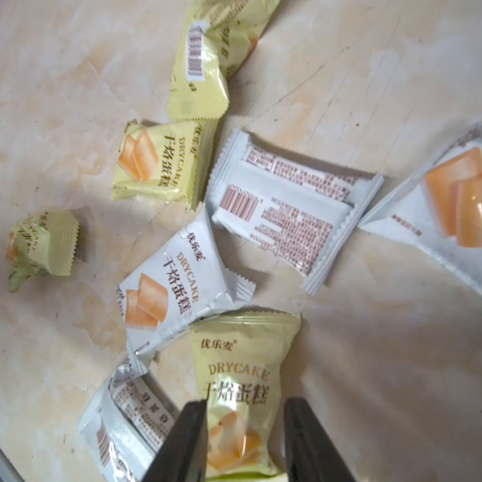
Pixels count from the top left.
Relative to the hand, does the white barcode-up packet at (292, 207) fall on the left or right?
right
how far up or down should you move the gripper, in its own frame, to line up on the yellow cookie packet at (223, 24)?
12.1 centimeters up
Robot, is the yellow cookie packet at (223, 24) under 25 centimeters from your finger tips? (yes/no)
yes
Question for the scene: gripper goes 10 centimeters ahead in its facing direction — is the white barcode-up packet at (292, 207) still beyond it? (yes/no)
no
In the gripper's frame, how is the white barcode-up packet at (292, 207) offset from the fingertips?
2.3 centimeters to the right; 4.6 centimeters up; 6.9 centimeters forward
